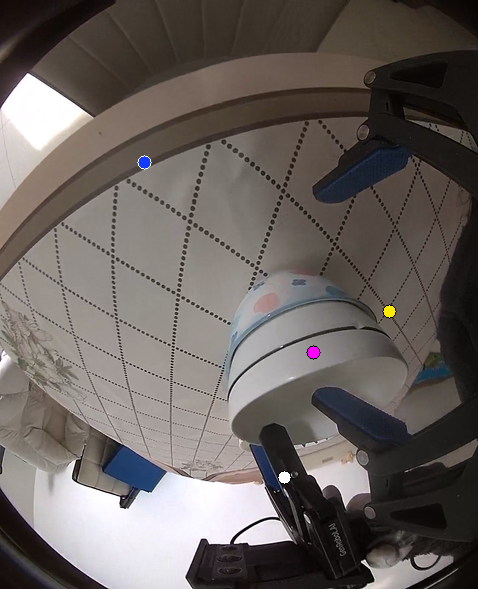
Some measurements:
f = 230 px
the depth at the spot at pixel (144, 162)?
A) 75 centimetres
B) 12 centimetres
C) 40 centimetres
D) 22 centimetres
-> B) 12 centimetres
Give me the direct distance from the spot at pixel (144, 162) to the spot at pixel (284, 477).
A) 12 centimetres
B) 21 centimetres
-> B) 21 centimetres
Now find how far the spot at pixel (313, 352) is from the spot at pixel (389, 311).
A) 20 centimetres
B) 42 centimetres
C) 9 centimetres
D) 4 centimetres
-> A) 20 centimetres
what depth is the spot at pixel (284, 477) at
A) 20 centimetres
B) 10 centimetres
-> B) 10 centimetres
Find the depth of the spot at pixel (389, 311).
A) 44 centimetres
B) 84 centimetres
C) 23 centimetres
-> C) 23 centimetres
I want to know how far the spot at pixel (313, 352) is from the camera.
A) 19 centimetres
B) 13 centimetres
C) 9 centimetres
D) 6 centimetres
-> C) 9 centimetres
